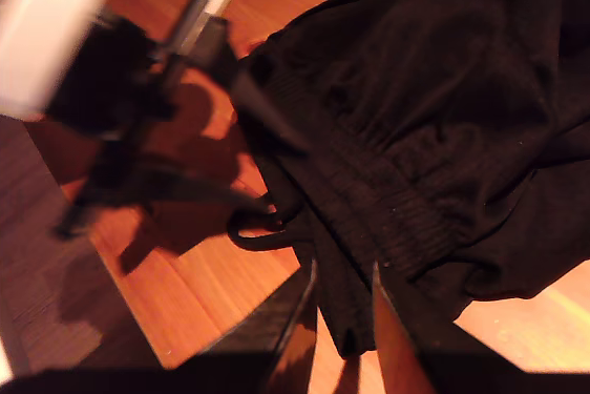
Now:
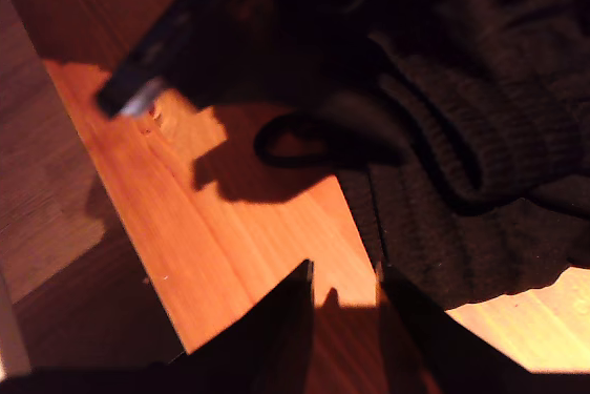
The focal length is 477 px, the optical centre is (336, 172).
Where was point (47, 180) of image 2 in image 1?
[47, 287]
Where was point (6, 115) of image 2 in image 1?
[6, 227]
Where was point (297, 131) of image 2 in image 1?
[271, 219]
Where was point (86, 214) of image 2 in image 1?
[86, 318]
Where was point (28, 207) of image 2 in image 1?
[29, 316]
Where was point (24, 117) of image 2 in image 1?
[24, 227]
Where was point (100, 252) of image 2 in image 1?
[101, 355]
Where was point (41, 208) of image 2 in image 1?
[41, 316]
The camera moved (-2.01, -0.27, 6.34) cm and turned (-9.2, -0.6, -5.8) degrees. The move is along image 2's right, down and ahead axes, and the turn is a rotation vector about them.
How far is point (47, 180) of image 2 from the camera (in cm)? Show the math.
In image 1: (47, 287)
Lens distortion: small
With the camera's turn undone = (47, 287) rotated by (9.2, 0.6, 5.8) degrees = (54, 180)
Shift in x = 54 - 47 = 7 px, too small to triangulate
Estimated depth ≈ 131.0 cm
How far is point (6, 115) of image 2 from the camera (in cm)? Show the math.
In image 1: (6, 227)
Lens distortion: small
With the camera's turn undone = (6, 227) rotated by (9.2, 0.6, 5.8) degrees = (13, 117)
Shift in x = 13 - 6 = 7 px, too small to triangulate
Estimated depth ≈ 146.8 cm
